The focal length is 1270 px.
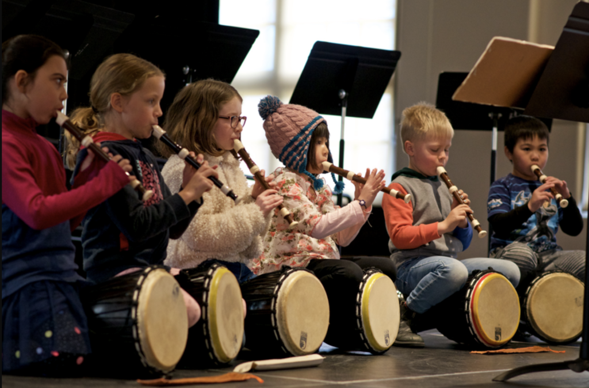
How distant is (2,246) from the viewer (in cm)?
354

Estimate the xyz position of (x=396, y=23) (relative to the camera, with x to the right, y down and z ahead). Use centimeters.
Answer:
(98, -164, 1223)

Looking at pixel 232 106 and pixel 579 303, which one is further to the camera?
pixel 579 303

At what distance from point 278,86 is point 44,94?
9.46m

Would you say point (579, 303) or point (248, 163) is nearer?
point (248, 163)

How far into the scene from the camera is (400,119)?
1235cm

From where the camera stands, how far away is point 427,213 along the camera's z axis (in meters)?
6.16

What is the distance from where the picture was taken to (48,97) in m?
3.66

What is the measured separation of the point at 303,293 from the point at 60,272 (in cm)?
129

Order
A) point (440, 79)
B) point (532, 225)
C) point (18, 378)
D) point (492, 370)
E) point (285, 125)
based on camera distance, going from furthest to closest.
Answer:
point (440, 79), point (532, 225), point (285, 125), point (492, 370), point (18, 378)

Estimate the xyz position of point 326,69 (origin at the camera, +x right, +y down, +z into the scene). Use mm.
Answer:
(210, -818, 8312)

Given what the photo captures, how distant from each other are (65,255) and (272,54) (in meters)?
9.58

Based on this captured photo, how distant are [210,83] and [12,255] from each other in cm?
185

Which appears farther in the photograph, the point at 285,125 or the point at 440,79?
the point at 440,79

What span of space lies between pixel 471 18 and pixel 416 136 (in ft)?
18.4

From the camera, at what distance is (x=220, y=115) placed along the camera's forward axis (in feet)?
16.8

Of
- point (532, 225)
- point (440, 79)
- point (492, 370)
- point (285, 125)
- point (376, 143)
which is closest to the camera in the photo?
point (492, 370)

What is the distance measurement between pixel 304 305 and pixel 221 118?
903 millimetres

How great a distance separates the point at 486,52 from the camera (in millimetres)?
3785

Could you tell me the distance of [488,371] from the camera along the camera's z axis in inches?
175

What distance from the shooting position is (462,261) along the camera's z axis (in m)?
6.29

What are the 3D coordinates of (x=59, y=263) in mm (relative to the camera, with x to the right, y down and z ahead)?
(-669, 197, 3605)

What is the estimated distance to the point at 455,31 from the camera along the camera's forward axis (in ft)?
38.8
